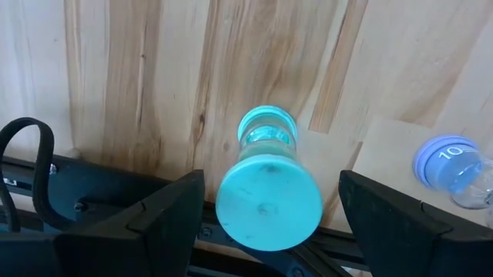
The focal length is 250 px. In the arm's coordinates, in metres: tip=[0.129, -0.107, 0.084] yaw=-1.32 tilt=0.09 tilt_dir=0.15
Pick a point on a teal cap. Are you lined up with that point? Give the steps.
Teal cap: pixel (268, 201)
Where the gripper would land: (271, 184)
Error right in the picture ≈ -0.003 m
Error up in the picture ≈ -0.002 m
Picture right, in the arm's axes = (cos(yaw), sin(yaw)) = (cos(-1.32), sin(-1.32)) = (0.248, -0.969)
Picture up, in the arm's axes = (-sin(yaw), cos(yaw)) = (0.969, 0.248)
Move = error right × picture right + error up × picture up = -0.003 × (0.248, -0.969) + (-0.002) × (0.969, 0.248) = (-0.003, 0.002) m
Target = tip + move = (0.129, -0.107) + (-0.003, 0.002) = (0.126, -0.105) m
Length of the move = √((-0.003)² + 0.002²) = 0.004 m
Lined up (within 0.02 m)? 0.004 < 0.02, so yes
